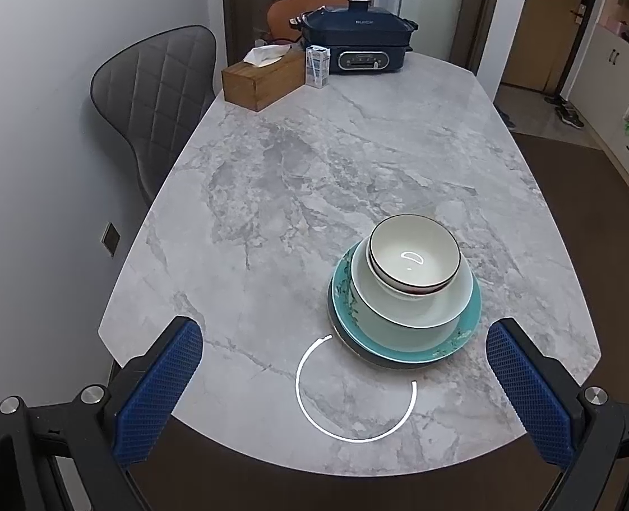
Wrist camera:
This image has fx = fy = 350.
Does point column 194, row 242 or point column 353, row 276 sit farther from the camera? Reply in plain English.
The farther one is point column 194, row 242.

Out of point column 234, row 314 and point column 285, row 55, which is closer in? Reply in plain English.
The nearer one is point column 234, row 314.

Say the depth of point column 420, row 284. [m] Reply in plain English.
The camera is 0.401 meters from point column 420, row 284.

What is the depth value of point column 129, row 284 (m)? Reply in plain English.
Around 0.516 meters.

From this vantage point, how far off is point column 401, row 7 (m)? Reply in plain English.
It's roughly 1.754 meters from the lens.

